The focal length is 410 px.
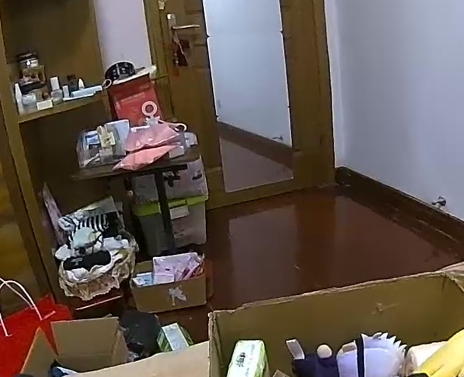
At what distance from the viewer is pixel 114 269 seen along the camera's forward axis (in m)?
1.241

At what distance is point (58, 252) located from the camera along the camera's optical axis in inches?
50.80

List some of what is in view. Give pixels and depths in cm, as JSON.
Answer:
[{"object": "red paper bag", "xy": [12, 337], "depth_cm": 76.9}]

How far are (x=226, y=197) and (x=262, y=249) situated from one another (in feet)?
1.755

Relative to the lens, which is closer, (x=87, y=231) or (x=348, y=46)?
(x=87, y=231)

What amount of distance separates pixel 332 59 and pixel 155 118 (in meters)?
1.067

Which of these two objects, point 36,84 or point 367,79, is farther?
point 367,79

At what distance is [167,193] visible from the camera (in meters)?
1.576

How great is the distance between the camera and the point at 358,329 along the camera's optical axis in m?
0.388

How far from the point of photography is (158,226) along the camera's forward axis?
5.206 ft

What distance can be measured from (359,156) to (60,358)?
179.2cm

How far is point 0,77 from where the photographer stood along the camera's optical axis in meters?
1.080

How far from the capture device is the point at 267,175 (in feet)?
7.432

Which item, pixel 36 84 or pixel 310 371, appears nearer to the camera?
pixel 310 371

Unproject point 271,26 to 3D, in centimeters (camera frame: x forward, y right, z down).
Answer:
(202.3, 20.5, -84.3)

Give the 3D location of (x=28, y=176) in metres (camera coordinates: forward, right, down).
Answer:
(1.188, -0.632, -0.055)

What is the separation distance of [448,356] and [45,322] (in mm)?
850

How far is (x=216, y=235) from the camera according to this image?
1884 mm
